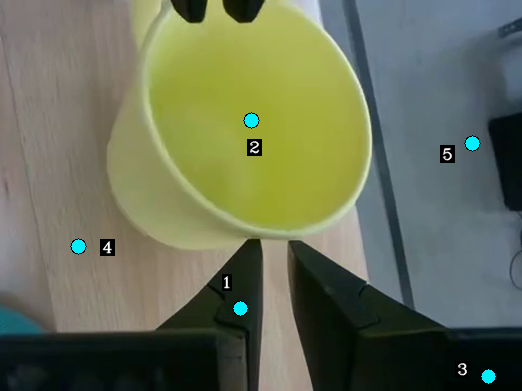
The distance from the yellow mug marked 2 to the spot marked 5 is 233.4cm.
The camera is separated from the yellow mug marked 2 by 15.9cm.
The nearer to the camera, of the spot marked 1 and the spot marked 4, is the spot marked 1.
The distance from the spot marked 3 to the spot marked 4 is 16.7cm.
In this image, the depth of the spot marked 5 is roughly 211.1cm.
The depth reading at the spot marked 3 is 3.7cm.
